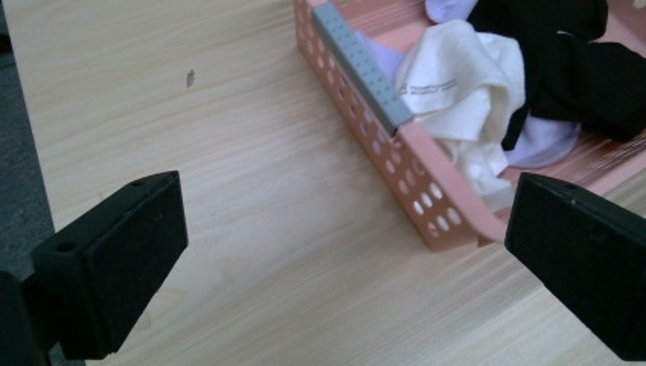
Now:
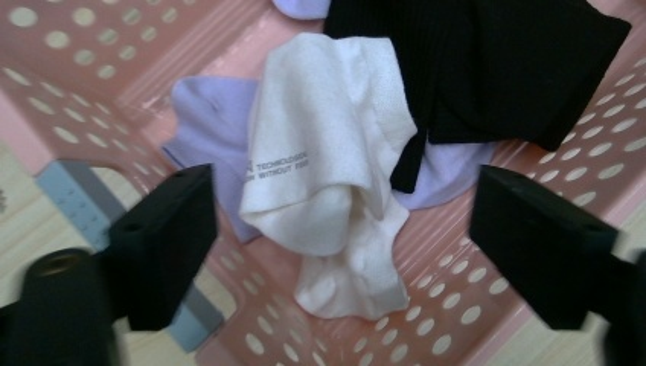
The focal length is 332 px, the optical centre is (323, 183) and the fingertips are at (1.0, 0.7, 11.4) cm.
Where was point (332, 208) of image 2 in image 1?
[479, 105]
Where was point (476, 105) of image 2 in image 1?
[571, 94]
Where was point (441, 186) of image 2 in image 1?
[535, 152]
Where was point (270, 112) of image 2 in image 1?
[426, 56]
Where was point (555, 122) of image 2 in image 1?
[633, 116]
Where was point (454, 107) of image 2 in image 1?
[554, 92]
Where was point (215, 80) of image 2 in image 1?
[378, 43]
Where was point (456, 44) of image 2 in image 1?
[556, 58]
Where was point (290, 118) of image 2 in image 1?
[442, 62]
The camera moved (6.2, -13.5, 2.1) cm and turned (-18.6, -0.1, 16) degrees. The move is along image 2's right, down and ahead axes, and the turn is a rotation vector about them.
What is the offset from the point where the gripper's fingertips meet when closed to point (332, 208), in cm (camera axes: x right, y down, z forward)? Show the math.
Same point in image 1: (479, 105)
Lens distortion: small
With the camera's turn undone = (479, 105) rotated by (18.6, 0.1, -16) degrees = (457, -72)
Shift in y = -72 − 208 = -280 px
Pixels from centre = -72 − 183 = -255 px
Depth = (focal length × move down − pixels from centre × move ahead) / shift = (332 × (-13.5) − (-255) × 2.1) / (-280) = (-4482 − (-535.5)) / (-280) = -3946.5 / (-280) = 14.1 cm
Right of the camera = (x − centre x) × depth / focal length = (332 − 323) × 14.1 / 332 = 0.4 cm
Down from the camera = (y − centre y) × depth / focal length = (208 − 183) × 14.1 / 332 = 1.1 cm
Offset = (right, down, depth) − fingertips = (0.4, 1.1, 14.1) − (1.0, 0.7, 11.4) = (-0.6, 0.4, 2.7) cm
Between the fingers? no
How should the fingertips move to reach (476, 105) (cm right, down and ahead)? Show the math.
Same point in image 1: (571, 94)
Lens distortion: small
With the camera's turn undone = (571, 94) rotated by (18.6, 0.1, -16) degrees = (564, -122)
Shift in y = -122 − 105 = -227 px
Pixels from centre = -122 − 183 = -305 px
Depth = (focal length × move down − pixels from centre × move ahead) / shift = (332 × (-13.5) − (-305) × 2.1) / (-227) = (-4482 − (-640.5)) / (-227) = -3841.5 / (-227) = 16.9 cm
Right of the camera = (x − centre x) × depth / focal length = (476 − 323) × 16.9 / 332 = 7.8 cm
Down from the camera = (y − centre y) × depth / focal length = (105 − 183) × 16.9 / 332 = -4.0 cm
Offset = (right, down, depth) − fingertips = (7.8, -4.0, 16.9) − (1.0, 0.7, 11.4) = (6.8, -4.7, 5.5) cm
Between the fingers? no
